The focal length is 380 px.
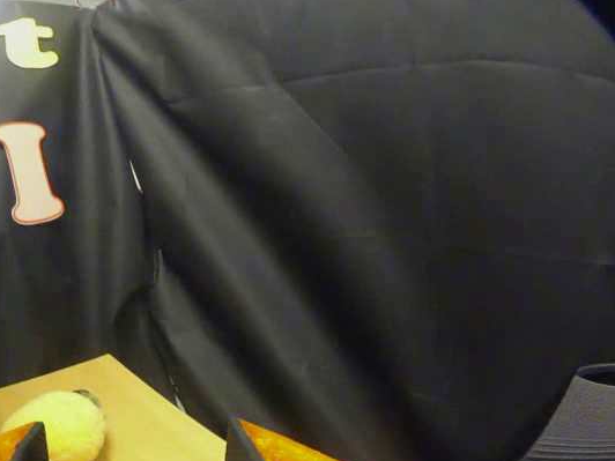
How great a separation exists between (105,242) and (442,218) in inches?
32.34

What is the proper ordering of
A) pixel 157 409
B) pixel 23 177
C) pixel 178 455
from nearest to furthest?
pixel 178 455
pixel 157 409
pixel 23 177

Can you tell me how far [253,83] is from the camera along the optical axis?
0.76 metres

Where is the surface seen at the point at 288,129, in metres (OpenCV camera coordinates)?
(-0.025, -0.232, 0.739)

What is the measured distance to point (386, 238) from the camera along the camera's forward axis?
69.3 cm

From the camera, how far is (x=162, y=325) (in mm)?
925

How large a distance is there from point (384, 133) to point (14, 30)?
1064mm

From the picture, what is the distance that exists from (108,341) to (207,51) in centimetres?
92.1

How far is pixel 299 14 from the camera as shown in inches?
26.69

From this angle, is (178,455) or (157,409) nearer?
(178,455)

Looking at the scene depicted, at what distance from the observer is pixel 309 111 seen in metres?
0.72

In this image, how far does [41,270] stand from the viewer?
2.264 ft

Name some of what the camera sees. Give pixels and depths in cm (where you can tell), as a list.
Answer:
- grey chair (591, 415)
- yellow fuzzy ball (60, 432): 35.6 cm

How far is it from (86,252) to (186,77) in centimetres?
58.9

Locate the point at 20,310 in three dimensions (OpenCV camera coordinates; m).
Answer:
(-0.651, 0.207, 0.630)

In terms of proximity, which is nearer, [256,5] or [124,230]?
[256,5]

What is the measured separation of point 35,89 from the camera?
2.416 feet

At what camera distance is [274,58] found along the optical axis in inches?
28.54
